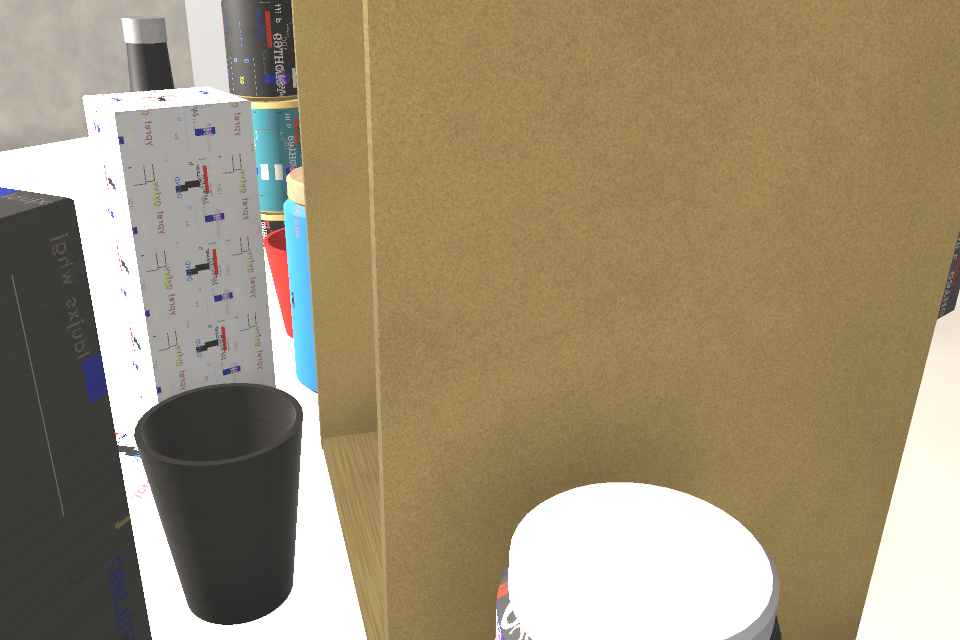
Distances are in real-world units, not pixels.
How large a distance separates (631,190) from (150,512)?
33.2cm

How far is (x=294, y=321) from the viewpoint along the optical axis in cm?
56.8

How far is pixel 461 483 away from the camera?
0.28m

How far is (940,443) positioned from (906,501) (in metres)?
0.08

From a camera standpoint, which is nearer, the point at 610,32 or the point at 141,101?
the point at 610,32

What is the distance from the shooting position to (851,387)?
31.6 centimetres

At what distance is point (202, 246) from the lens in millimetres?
513

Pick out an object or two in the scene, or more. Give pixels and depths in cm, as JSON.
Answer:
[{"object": "box", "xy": [183, 237], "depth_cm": 50.4}]

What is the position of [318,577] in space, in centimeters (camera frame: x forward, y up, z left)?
(41.2, -12.5, 7.8)

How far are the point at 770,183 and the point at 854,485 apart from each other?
14.0 cm

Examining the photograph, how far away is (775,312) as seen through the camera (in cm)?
29.2

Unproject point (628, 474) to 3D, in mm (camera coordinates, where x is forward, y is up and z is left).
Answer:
(301, -55, -53)

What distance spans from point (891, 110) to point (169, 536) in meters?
0.33

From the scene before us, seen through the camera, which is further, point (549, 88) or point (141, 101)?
point (141, 101)

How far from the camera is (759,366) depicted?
11.78 inches

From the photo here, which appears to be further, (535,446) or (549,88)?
(535,446)

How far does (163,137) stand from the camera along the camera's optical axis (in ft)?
1.57

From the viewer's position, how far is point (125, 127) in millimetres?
464
